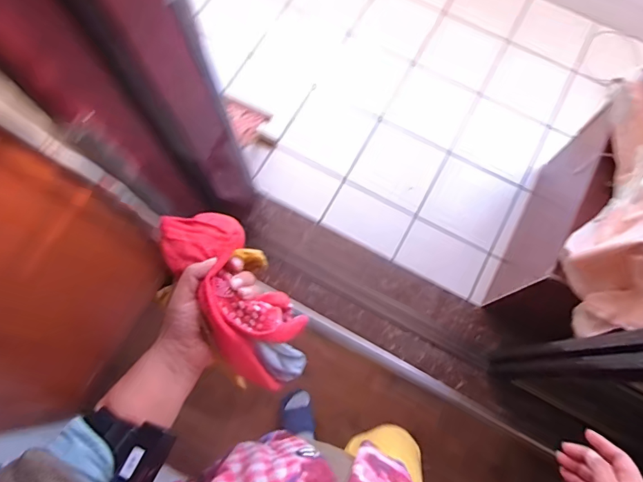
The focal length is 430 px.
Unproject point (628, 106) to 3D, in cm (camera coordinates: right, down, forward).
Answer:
(79.3, -34.5, 106.8)

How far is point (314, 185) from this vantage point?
171.3cm

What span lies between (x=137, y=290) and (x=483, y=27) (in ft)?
6.195

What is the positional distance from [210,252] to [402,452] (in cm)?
61.3

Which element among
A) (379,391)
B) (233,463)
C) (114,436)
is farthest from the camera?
(379,391)

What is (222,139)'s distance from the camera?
1175 millimetres

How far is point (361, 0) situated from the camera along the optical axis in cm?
206.1

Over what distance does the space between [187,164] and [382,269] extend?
2.575ft

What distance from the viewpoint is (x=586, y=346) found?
0.896 meters

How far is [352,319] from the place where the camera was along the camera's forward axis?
1515mm

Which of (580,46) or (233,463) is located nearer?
(233,463)

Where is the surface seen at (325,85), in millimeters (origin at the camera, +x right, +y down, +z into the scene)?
(24, -666, 1860)

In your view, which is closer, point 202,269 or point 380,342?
point 202,269

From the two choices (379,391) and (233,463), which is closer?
(233,463)

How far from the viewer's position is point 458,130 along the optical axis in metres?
1.799

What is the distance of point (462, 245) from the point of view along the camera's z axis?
1625mm

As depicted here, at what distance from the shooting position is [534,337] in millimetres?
1301

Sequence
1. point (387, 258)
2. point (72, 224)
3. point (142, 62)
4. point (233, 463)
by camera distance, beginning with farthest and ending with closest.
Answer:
point (387, 258) > point (72, 224) > point (142, 62) > point (233, 463)

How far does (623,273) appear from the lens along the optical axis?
0.891 metres

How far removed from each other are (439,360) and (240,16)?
1.697 meters

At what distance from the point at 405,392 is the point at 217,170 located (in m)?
0.942

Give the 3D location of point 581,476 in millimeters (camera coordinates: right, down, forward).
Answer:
(335, 303, 519)

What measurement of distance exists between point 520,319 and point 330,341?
0.638 m
